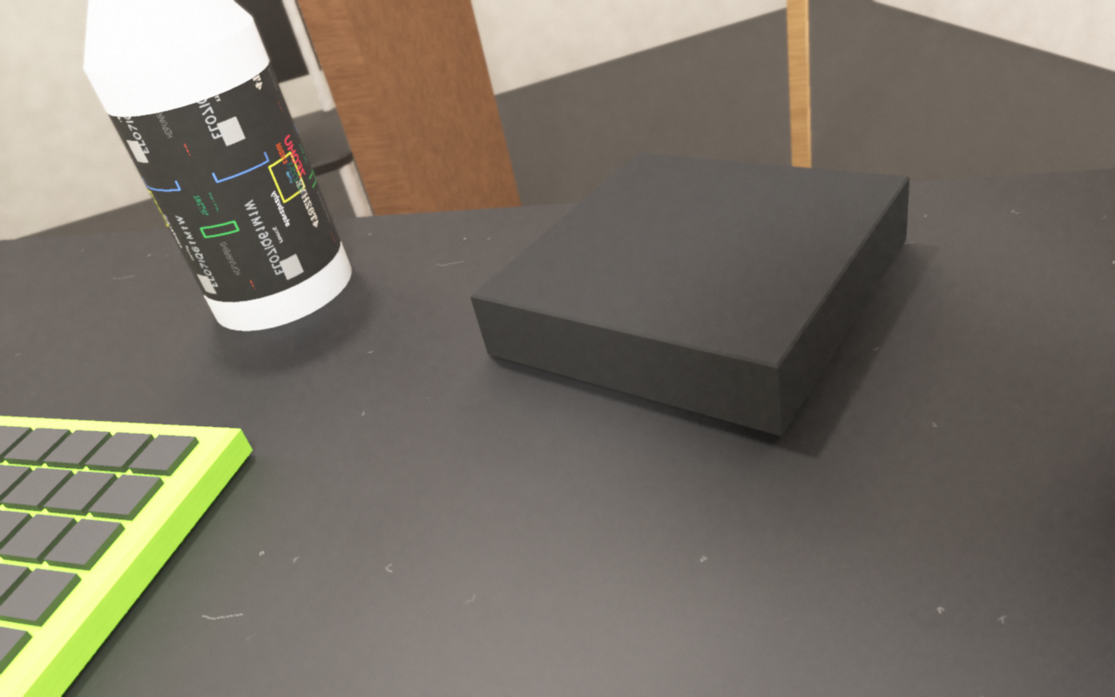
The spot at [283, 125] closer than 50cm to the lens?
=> yes
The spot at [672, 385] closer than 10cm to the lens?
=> no
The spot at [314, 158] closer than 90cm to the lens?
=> no
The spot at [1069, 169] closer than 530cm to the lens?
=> yes
